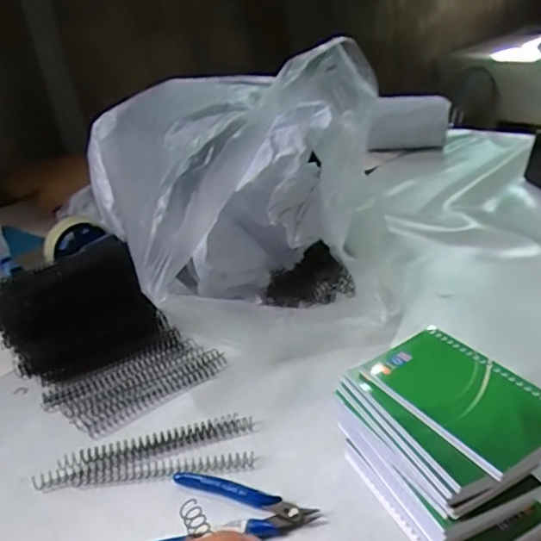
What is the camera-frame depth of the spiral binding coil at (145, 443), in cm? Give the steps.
Edges: (58, 467), (253, 422)
Real size parallel to the image plane ≈ 18.2 cm
Size in the image = √((253 − 58)² + (467 − 422)²) = 200 px
Focal length ≈ 520 px
Depth = focal length × real size / size in the image = 520 × 18.2 / 200 = 47.3 cm
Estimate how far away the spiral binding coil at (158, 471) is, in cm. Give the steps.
Edges: (32, 483), (256, 460)
Real size parallel to the image plane ≈ 19.4 cm
Size in the image = √((256 − 32)² + (483 − 460)²) = 225 px
Depth = focal length × real size / size in the image = 520 × 19.4 / 225 = 44.8 cm
